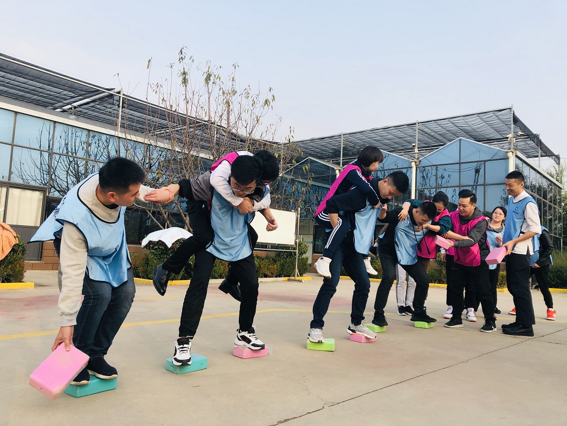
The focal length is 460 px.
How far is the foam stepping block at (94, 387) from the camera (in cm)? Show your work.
Edge pixels: (63, 391), (117, 379)
Physical size across the view ≈ 27.7 cm
Size in the image = √((117 - 63)² + (391 - 379)²) = 55 px
Distance = focal length × physical size / size in the image = 460 × 27.7 / 55 = 231.7 cm
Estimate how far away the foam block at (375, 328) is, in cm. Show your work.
Edge pixels: (366, 326), (386, 329)
Physical size across the view ≈ 20.6 cm
Size in the image = √((386 - 366)² + (329 - 326)²) = 20 px
Distance = focal length × physical size / size in the image = 460 × 20.6 / 20 = 473.8 cm
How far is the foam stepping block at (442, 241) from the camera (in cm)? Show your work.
Edge pixels: (434, 238), (451, 246)
Physical size across the view ≈ 20.6 cm
Size in the image = √((451 - 434)² + (246 - 238)²) = 19 px
Distance = focal length × physical size / size in the image = 460 × 20.6 / 19 = 498.7 cm
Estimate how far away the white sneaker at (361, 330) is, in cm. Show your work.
Edge pixels: (347, 328), (376, 335)
Physical size across the view ≈ 26.7 cm
Size in the image = √((376 - 347)² + (335 - 328)²) = 30 px
Distance = focal length × physical size / size in the image = 460 × 26.7 / 30 = 409.4 cm
